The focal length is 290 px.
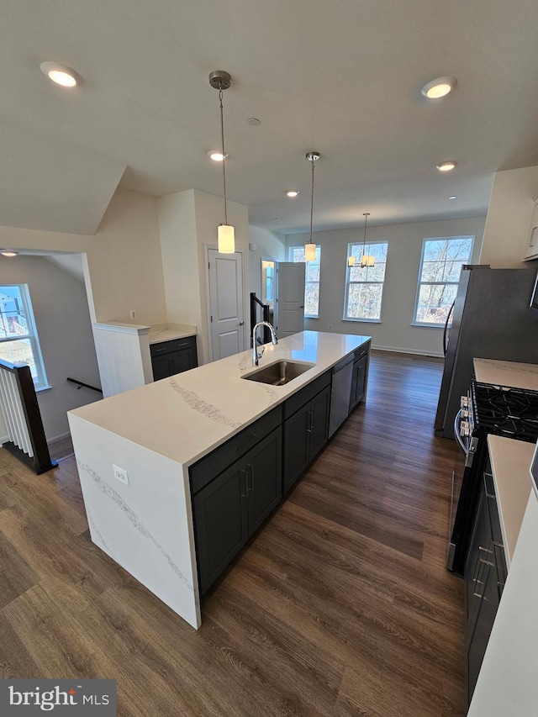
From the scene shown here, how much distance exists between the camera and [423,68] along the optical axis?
1566 millimetres

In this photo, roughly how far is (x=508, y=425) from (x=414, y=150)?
2475 mm

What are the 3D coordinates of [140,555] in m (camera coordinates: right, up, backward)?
(-0.68, -1.05, -1.54)

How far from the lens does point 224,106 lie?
193 centimetres

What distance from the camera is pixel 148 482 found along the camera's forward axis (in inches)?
52.1

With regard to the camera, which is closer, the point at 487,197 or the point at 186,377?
the point at 186,377

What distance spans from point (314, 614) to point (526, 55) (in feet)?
10.0

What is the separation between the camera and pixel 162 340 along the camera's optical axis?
3727mm

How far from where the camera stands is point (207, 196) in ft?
12.7

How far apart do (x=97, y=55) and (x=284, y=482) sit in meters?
2.72

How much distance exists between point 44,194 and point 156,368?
2027 mm

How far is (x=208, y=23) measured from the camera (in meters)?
1.31

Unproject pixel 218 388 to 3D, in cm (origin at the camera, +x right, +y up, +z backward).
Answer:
(-35, -21, -198)

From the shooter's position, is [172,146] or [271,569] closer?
[271,569]

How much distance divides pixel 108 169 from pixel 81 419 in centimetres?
257

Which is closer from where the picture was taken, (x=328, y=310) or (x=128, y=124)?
(x=128, y=124)

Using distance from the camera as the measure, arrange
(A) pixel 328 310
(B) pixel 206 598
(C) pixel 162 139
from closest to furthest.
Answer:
(B) pixel 206 598 < (C) pixel 162 139 < (A) pixel 328 310

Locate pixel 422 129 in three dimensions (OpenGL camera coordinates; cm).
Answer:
(117, 175, -221)

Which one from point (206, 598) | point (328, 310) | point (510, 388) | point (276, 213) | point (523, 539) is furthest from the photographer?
point (328, 310)

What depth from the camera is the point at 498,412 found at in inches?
64.8

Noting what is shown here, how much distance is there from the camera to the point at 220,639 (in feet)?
4.52

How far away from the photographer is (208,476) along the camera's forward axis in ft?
4.44

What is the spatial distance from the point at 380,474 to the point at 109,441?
2167 millimetres
